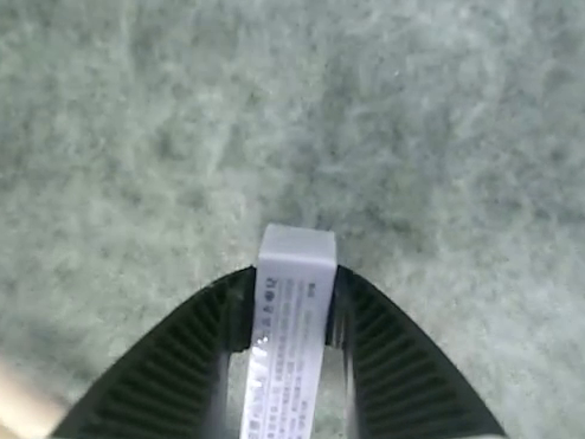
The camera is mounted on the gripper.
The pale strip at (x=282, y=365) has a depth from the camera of 12.5 cm.
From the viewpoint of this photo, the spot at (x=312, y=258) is 11.5 cm away.
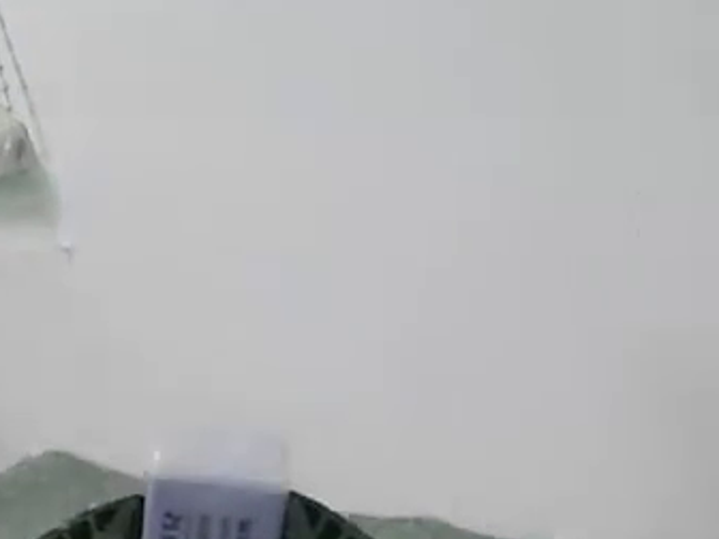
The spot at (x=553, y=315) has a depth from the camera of 53.7 cm.
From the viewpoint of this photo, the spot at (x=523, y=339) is 54.9 cm away.
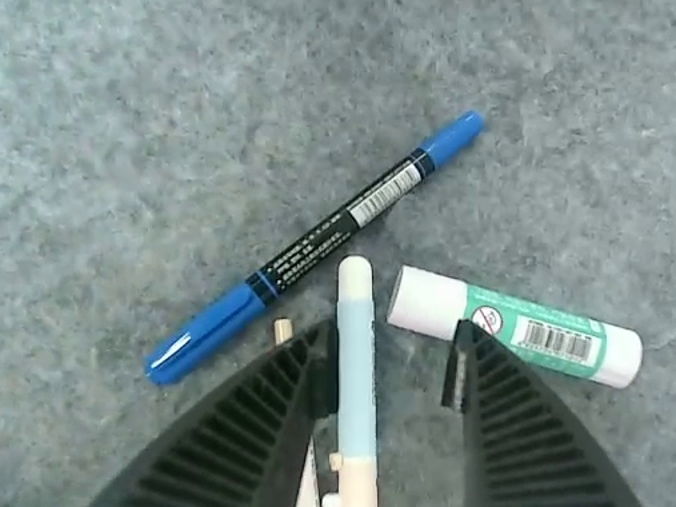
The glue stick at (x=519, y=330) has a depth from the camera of 18.6 cm.
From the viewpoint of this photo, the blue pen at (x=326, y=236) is 19.8 cm away.
